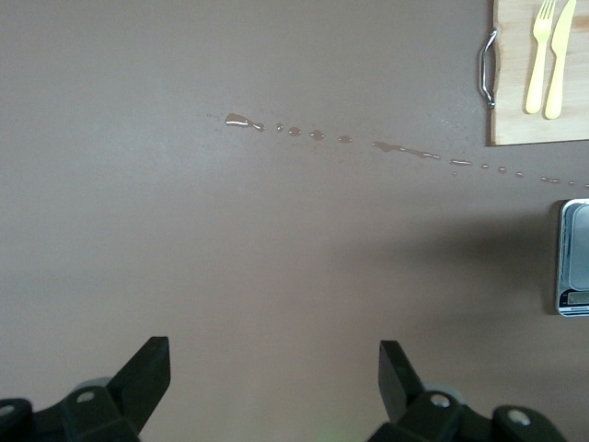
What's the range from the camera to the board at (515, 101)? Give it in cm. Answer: 55.7 centimeters
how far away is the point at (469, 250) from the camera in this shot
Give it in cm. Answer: 61.5 centimeters
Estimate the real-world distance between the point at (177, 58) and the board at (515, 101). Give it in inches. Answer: 21.4 inches
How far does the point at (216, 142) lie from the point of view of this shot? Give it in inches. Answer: 23.3 inches
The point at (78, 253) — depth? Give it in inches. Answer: 24.6 inches
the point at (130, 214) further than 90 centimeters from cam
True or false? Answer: false
